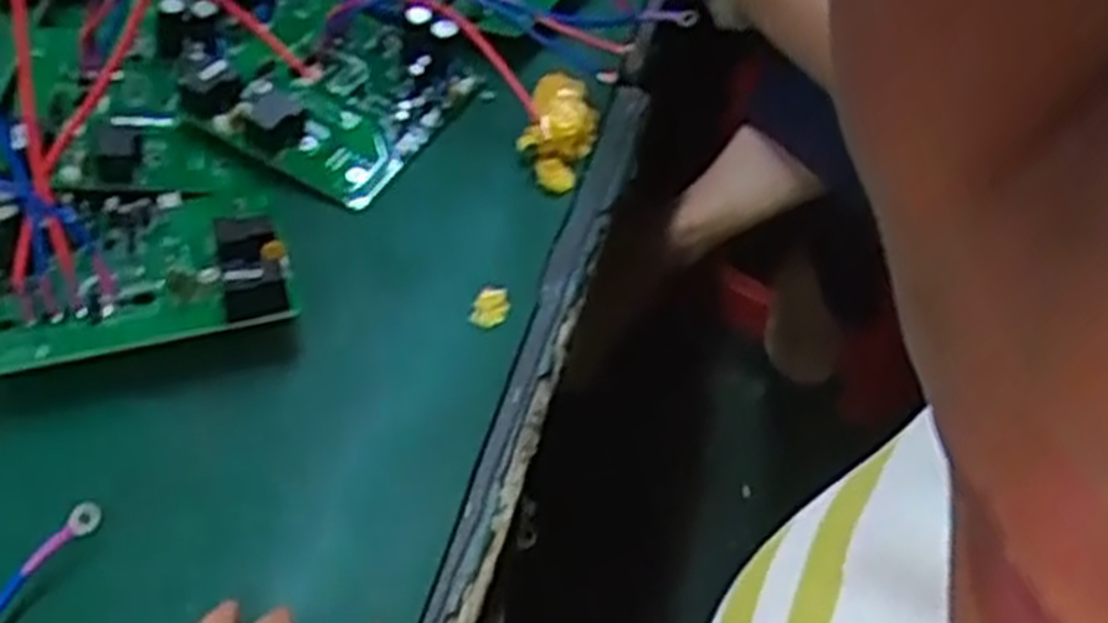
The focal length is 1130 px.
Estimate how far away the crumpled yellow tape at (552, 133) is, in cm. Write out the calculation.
Endpoints: (577, 78), (541, 188)
Actual span ≈ 7.2 cm
Apparent span = √((577 − 541)² + (188 − 78)²) = 116 px
Distance = focal length × actual span ÷ apparent span = 1130 × 7.2 ÷ 116 = 70.1 cm
